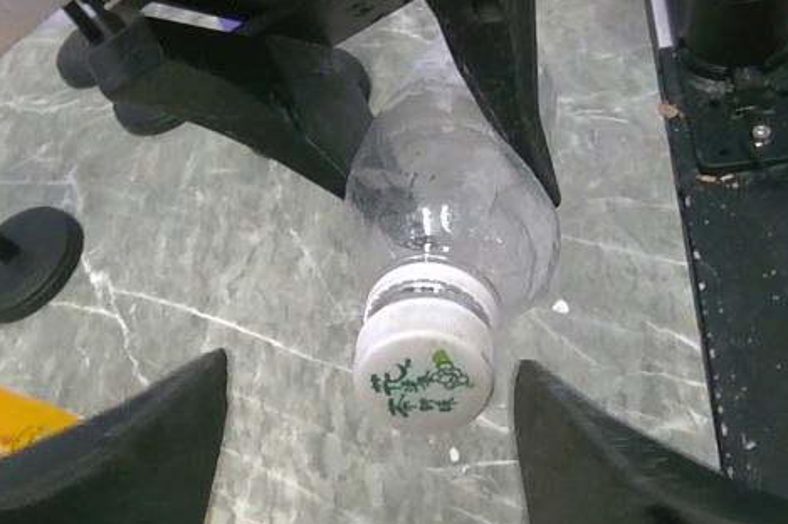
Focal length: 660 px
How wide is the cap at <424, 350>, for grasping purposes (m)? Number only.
0.030
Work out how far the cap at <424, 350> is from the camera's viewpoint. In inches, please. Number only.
5.3
